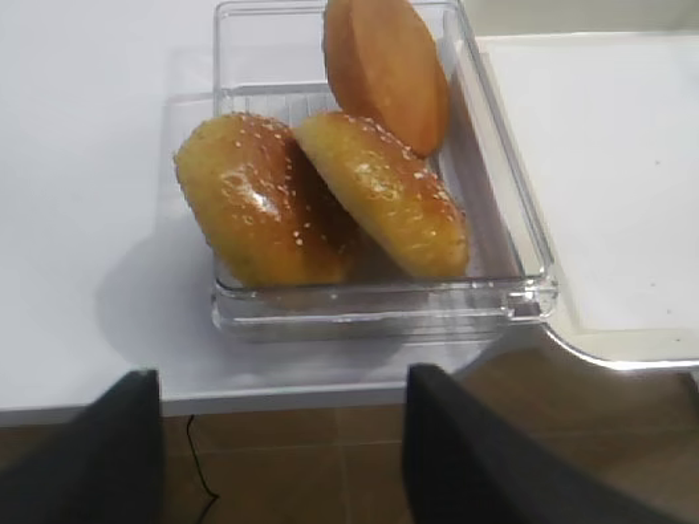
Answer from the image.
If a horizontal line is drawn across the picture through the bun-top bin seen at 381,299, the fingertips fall below it.
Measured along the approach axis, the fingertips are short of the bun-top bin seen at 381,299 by 13.8 centimetres.
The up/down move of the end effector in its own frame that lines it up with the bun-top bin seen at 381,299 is 2.9 centimetres down.
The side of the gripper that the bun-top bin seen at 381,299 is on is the right.
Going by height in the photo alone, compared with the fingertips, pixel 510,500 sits lower.
